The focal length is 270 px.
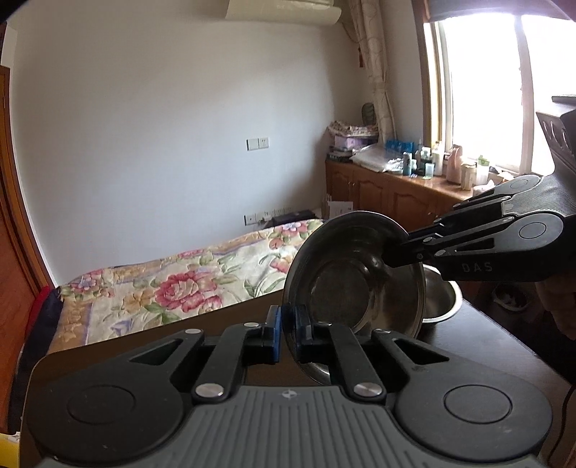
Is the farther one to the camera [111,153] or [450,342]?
[111,153]

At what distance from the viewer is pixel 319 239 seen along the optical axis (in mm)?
182

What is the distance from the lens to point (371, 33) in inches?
55.84

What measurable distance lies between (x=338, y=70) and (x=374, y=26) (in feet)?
1.643

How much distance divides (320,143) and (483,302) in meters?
1.625

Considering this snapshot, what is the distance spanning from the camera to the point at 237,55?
58.84 inches

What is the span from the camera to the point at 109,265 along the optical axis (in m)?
1.698

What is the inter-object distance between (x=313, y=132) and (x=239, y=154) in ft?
1.970

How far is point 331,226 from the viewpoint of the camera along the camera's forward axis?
183mm

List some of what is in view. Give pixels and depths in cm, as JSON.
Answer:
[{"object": "steel bowl", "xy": [351, 288], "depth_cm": 20.8}, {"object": "dark wooden table", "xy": [486, 346], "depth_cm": 26.8}]

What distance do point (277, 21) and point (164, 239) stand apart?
1851 millimetres

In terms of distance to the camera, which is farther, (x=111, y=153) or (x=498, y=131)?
(x=111, y=153)

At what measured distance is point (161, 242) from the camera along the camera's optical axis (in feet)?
5.996

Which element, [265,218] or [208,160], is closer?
[208,160]

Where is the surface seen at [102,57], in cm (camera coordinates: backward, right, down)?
(-109.1, -126.6, -129.3)

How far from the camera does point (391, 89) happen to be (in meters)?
1.636

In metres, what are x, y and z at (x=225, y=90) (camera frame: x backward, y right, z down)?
(-1.581, -0.462, -1.109)

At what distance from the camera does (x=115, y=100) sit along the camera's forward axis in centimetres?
128.8
